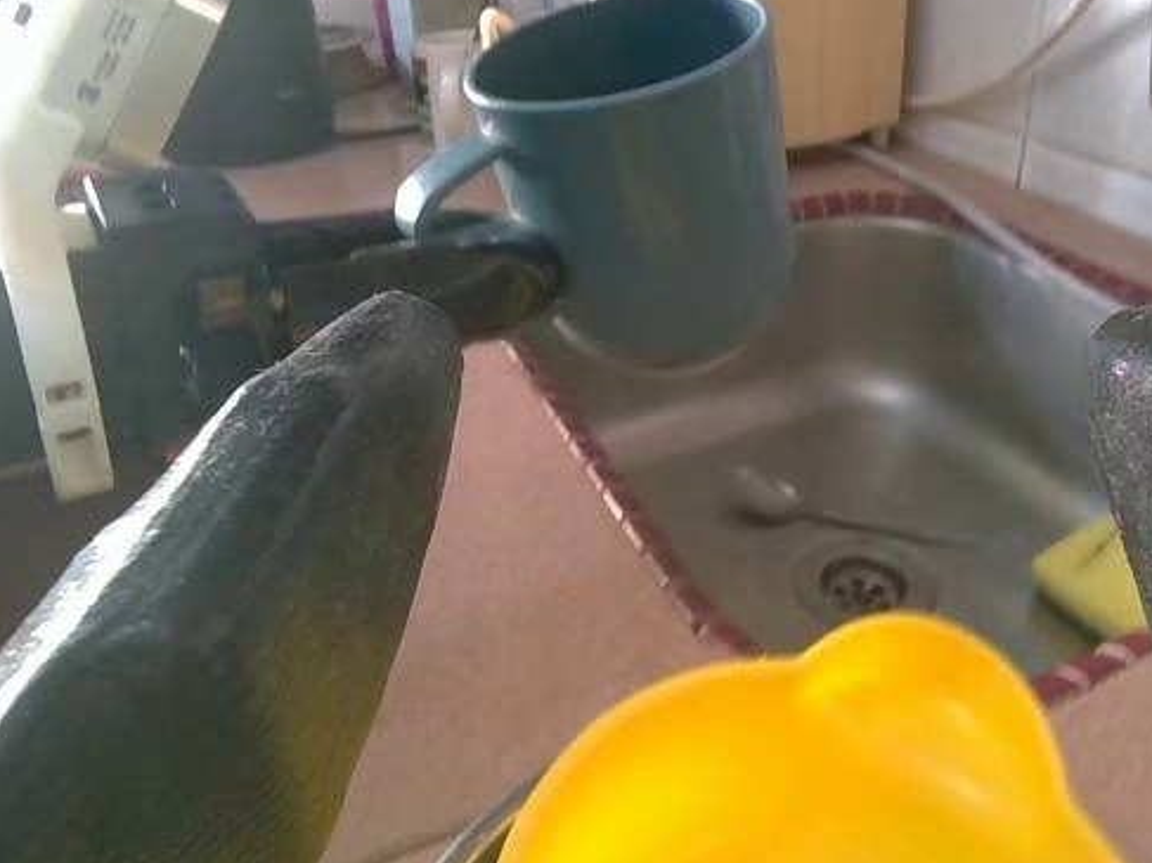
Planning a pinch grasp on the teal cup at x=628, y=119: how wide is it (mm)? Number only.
101
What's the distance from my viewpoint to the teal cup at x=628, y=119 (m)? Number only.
0.225
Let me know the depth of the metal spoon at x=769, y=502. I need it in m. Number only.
0.614
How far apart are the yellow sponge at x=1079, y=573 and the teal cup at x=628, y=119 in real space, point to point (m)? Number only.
0.420
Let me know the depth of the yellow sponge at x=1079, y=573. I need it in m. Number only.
0.521
